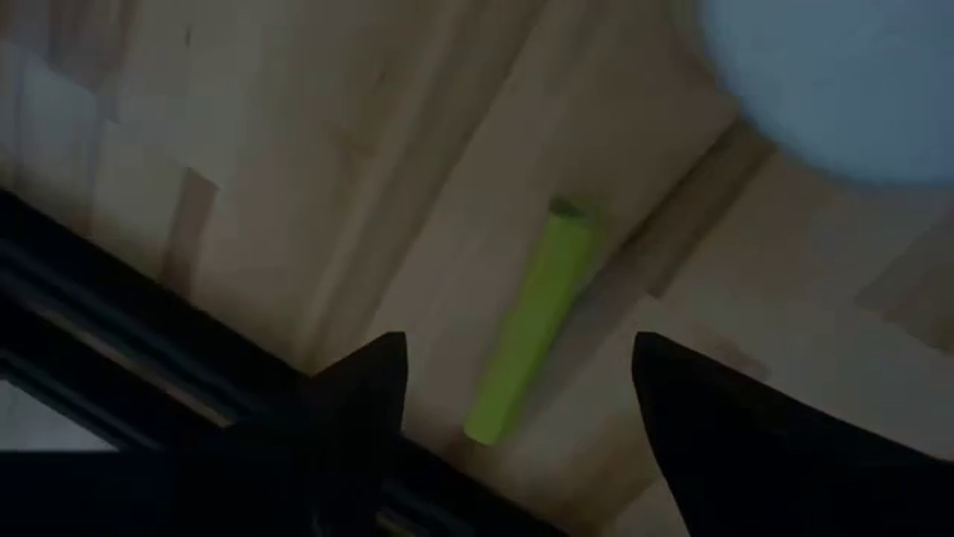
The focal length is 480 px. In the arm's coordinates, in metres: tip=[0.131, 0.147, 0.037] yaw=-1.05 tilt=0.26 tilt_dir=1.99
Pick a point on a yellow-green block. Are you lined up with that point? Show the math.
Yellow-green block: at (532, 324)
Where the gripper would land: (543, 309)
Offset right in the image: about -0.003 m
Offset up in the image: about -0.005 m
Image right, in the arm's axes = (cos(yaw), sin(yaw)) = (cos(-1.05), sin(-1.05)) = (0.498, -0.867)
Image up, in the arm's axes = (-sin(yaw), cos(yaw)) = (0.867, 0.498)
Move = offset right * image right + offset up * image up = -0.003 * (0.498, -0.867) + (-0.005) * (0.867, 0.498) = (-0.006, 0.000) m
Target = tip + move = (0.131, 0.147) + (-0.006, 0.000) = (0.125, 0.147) m
Length of the move = sqrt((-0.006)^2 + 0.000^2) = 0.006 m
Lined up (within 0.02 m)? 0.006 < 0.02, so yes
